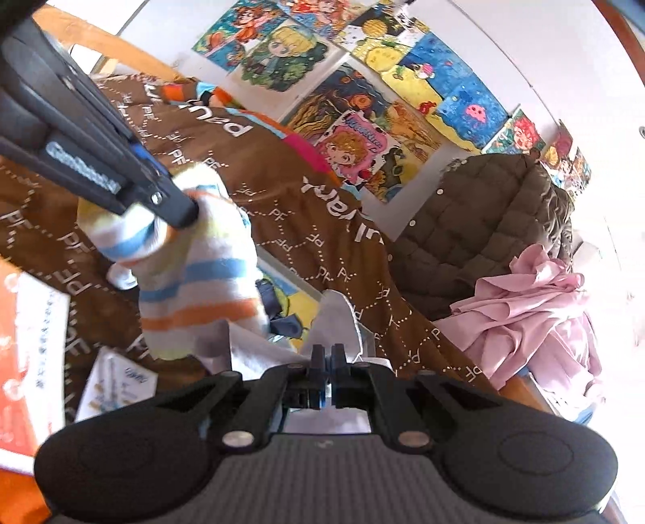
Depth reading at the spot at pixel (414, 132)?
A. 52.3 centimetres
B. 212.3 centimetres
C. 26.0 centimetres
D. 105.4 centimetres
D. 105.4 centimetres
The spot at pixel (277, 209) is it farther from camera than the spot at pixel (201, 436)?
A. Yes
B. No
A. Yes
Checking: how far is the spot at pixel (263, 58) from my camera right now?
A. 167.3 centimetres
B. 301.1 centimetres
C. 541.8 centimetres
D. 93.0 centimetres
D. 93.0 centimetres
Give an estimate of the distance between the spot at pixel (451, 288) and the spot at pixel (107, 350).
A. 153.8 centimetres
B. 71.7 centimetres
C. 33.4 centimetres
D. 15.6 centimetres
B. 71.7 centimetres
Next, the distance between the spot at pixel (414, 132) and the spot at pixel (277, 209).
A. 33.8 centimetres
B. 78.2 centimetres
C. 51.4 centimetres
B. 78.2 centimetres
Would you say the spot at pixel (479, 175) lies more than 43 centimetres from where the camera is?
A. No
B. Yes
B. Yes
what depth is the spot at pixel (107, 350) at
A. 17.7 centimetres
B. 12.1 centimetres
A. 17.7 centimetres
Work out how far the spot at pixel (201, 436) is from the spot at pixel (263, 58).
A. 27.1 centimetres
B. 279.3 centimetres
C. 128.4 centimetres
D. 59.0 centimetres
C. 128.4 centimetres
